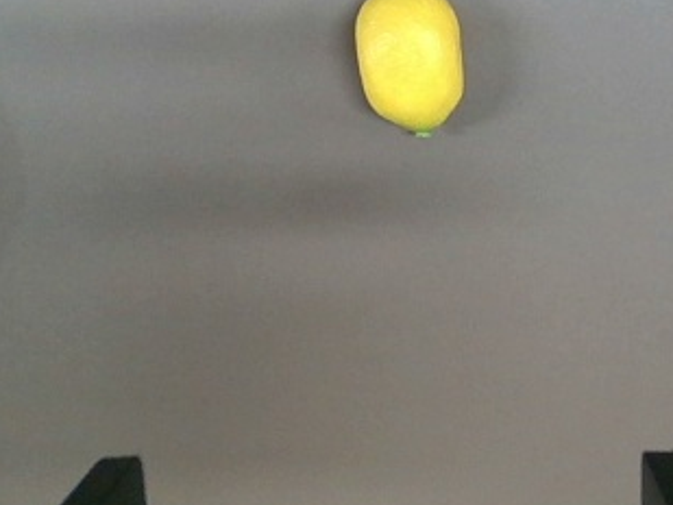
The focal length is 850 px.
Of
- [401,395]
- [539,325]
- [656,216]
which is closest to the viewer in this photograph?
[656,216]

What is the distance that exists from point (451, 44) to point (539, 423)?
0.897 ft

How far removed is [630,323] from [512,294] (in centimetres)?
7.9

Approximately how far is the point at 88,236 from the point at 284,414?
17.8cm

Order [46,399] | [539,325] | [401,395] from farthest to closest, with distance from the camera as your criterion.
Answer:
[46,399], [401,395], [539,325]

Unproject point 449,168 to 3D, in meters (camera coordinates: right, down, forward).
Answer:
(0.071, -0.052, 0.519)

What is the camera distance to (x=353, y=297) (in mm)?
563

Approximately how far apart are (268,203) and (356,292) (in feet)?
0.27

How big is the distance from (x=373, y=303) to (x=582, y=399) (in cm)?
15.4

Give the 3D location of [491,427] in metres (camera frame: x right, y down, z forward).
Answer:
(0.106, 0.119, 0.581)

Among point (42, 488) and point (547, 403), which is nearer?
point (547, 403)

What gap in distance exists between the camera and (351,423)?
59.9cm

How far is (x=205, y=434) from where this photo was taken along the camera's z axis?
622mm

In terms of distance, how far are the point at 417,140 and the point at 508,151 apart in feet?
0.19

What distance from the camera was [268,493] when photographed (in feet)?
2.07

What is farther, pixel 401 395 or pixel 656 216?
pixel 401 395

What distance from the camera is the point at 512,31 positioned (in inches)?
18.92

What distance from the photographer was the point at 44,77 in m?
0.54

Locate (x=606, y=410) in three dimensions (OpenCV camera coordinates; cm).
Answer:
(18.2, 10.6, 56.2)

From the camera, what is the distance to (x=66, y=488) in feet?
2.16

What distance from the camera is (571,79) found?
0.48 metres

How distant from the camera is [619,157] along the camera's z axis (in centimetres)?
49.6

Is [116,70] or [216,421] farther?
[216,421]
